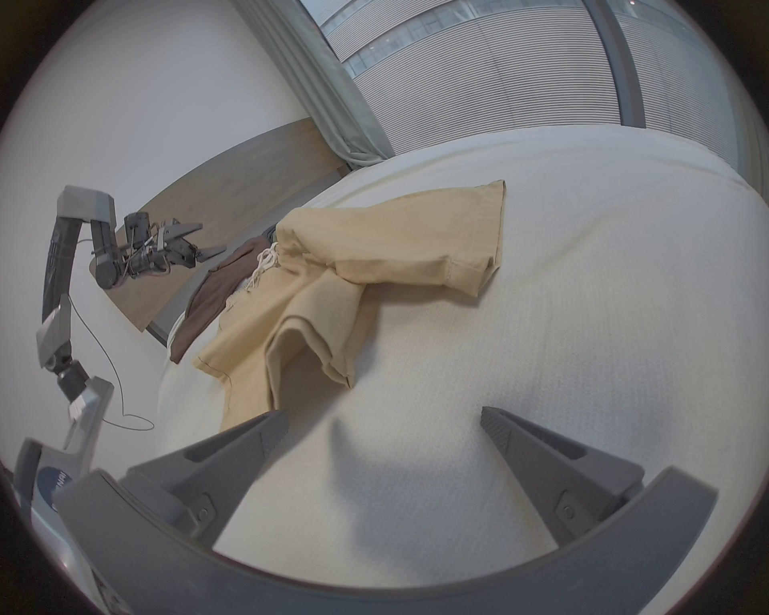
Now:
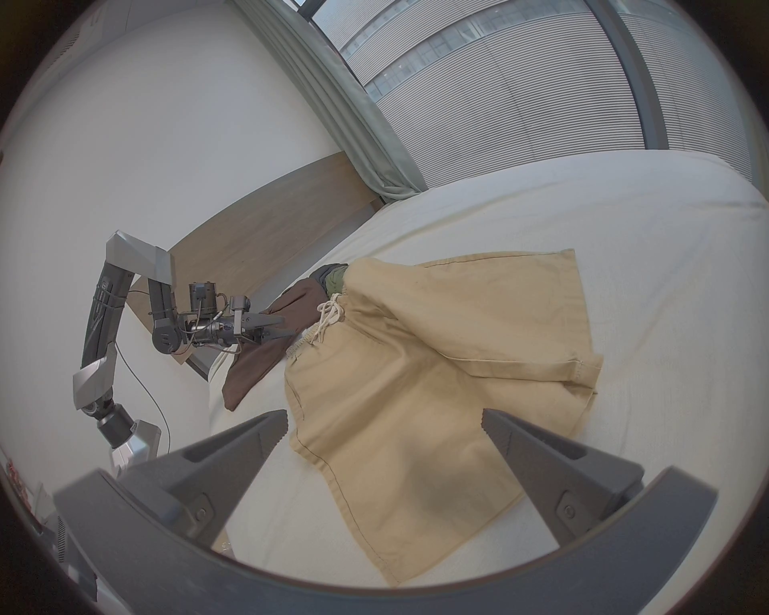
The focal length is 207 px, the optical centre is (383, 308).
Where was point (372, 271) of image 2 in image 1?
[304, 214]
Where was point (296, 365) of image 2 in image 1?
[230, 310]
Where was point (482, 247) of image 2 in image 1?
[416, 190]
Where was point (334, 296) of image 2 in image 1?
[273, 245]
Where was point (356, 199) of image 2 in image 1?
[321, 165]
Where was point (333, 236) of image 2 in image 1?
[295, 201]
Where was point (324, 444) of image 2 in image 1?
[223, 365]
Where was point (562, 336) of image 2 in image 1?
[465, 245]
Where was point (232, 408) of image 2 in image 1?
[177, 361]
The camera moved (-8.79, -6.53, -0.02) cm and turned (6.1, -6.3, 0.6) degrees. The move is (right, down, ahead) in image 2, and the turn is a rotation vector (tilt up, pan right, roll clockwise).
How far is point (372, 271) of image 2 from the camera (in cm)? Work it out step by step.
Match in image 1: (304, 214)
Lens distortion: too large to triangulate
Estimated depth ≈ 38.3 cm
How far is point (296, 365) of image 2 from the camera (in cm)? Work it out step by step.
Match in image 1: (230, 310)
Lens distortion: too large to triangulate
Estimated depth ≈ 36.7 cm
